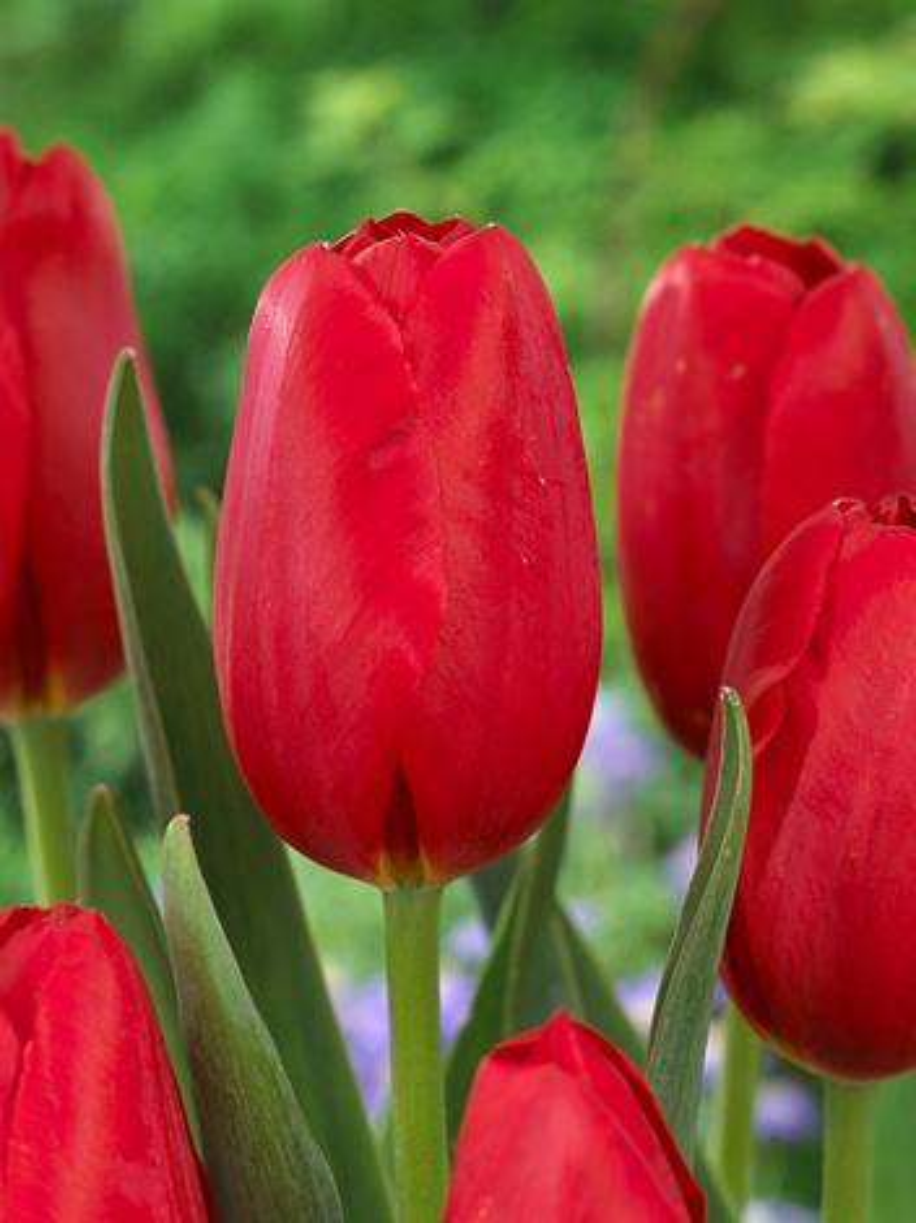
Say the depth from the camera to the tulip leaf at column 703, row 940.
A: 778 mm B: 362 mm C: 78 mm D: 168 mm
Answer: B
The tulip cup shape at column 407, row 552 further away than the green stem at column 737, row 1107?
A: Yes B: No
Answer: B
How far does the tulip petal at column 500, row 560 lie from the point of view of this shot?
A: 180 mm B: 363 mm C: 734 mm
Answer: B
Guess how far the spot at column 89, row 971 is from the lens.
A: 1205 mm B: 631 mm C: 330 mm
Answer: C
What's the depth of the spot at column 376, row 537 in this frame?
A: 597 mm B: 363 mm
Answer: B
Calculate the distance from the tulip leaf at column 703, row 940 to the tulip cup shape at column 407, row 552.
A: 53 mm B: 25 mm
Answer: A
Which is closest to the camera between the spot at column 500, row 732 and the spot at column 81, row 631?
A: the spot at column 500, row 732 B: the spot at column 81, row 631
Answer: A
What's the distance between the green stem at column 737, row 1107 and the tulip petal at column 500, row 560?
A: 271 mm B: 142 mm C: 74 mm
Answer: B
